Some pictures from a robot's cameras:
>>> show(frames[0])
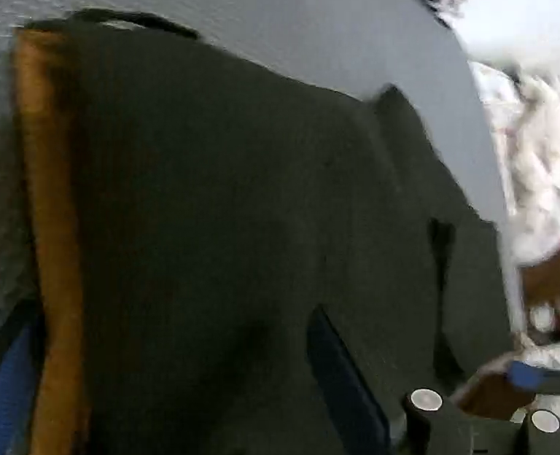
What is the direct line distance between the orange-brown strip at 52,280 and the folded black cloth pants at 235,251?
55 mm
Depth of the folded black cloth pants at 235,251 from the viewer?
136 mm
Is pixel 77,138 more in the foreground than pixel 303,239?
yes
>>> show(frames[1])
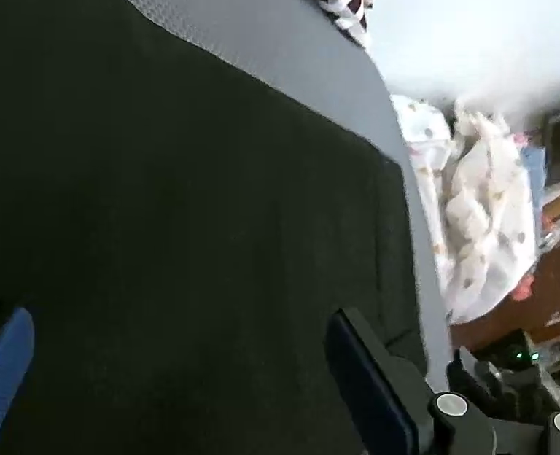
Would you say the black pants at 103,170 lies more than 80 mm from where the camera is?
yes
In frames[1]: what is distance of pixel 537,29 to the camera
925 mm
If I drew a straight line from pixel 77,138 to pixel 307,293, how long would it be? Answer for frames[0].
91 mm
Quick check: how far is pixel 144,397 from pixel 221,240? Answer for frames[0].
51 mm
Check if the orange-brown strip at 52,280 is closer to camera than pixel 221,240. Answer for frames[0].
yes
